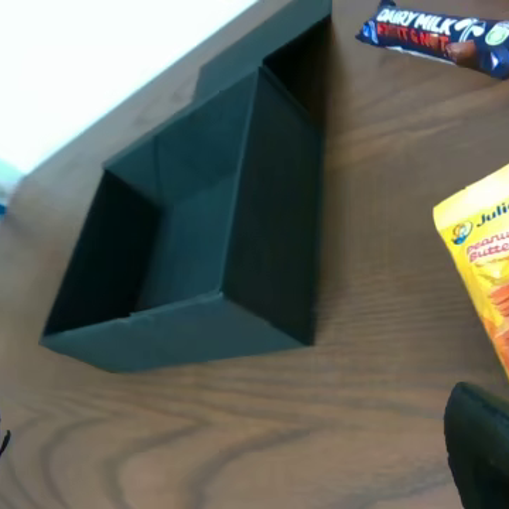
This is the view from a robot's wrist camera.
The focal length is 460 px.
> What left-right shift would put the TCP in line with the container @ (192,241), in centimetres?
2.2 to the left
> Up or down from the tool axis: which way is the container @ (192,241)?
down
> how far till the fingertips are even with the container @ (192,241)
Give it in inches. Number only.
12.2
